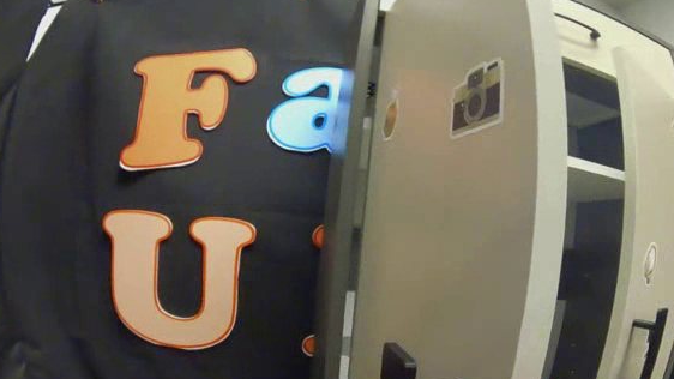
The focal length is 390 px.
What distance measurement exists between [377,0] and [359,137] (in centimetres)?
20.0

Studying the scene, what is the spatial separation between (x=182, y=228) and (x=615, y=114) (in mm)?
858

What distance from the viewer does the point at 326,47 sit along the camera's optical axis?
2.712 ft

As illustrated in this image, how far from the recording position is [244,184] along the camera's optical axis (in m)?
0.717

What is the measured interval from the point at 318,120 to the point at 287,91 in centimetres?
10.1

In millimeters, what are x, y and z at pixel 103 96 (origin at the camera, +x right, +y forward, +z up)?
(-509, 714, 256)

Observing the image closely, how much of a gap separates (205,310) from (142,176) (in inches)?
12.77

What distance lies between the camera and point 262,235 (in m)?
0.703

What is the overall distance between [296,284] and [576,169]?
0.529 m

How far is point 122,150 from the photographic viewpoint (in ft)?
2.300

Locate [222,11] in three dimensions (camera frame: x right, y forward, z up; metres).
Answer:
(-0.280, 0.820, 0.505)

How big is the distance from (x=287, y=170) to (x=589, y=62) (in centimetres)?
55.9

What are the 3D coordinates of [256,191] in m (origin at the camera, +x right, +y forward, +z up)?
(-0.153, 0.717, -0.001)

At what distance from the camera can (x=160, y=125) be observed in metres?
0.719

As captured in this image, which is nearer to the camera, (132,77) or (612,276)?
(612,276)

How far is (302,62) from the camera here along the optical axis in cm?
80.2

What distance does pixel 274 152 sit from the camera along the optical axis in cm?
73.5

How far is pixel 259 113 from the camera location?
751 mm

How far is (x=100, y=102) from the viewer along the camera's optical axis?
2.332 ft

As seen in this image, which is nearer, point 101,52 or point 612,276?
point 612,276
